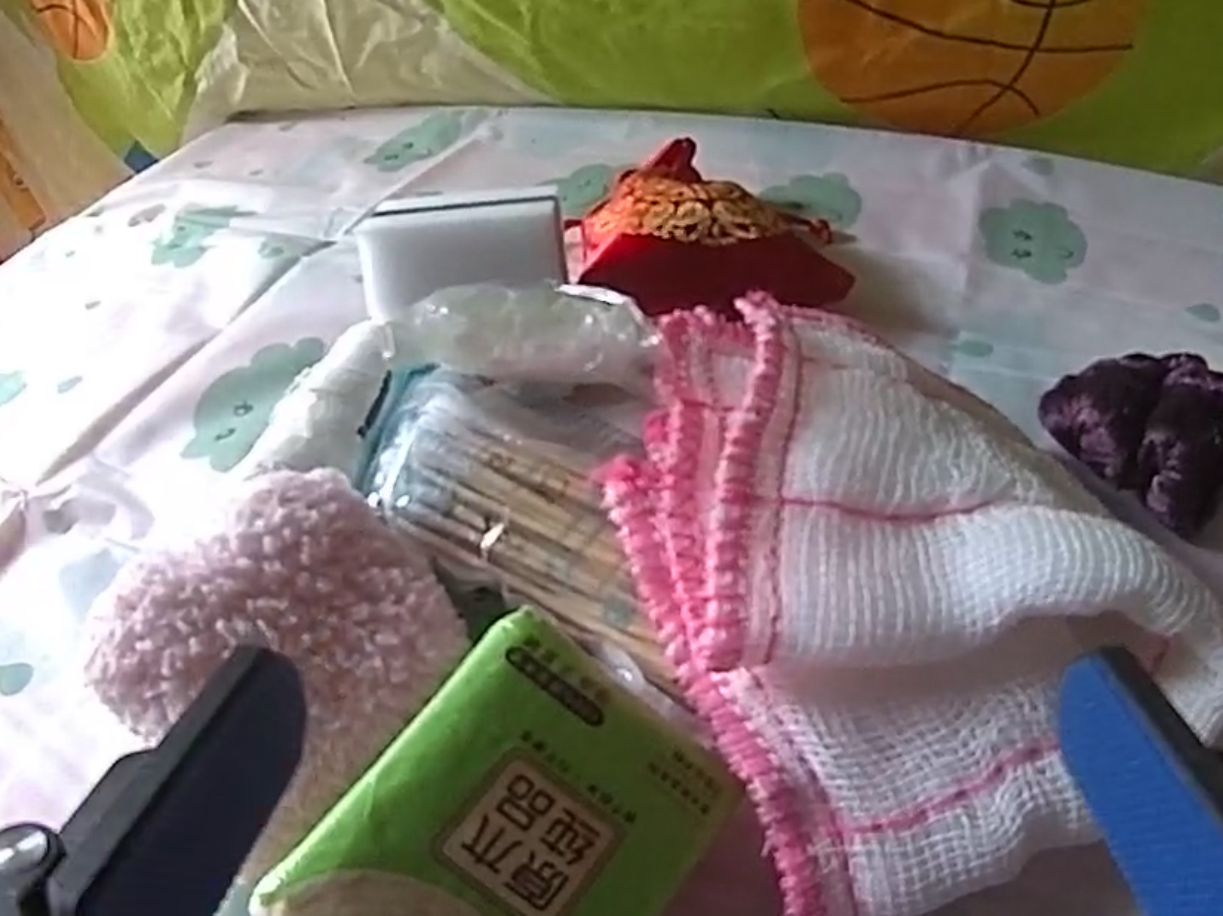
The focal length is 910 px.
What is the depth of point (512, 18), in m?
0.41
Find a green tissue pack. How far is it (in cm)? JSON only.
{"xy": [494, 872], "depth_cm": 11.8}
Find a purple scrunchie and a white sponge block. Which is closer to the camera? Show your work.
Purple scrunchie: pixel (1168, 430), depth ≈ 19.4 cm
White sponge block: pixel (436, 243), depth ≈ 23.5 cm
Compare the depths: 19.4 < 23.5
Closer to the camera: purple scrunchie
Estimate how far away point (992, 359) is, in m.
0.27
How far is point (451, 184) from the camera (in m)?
0.40
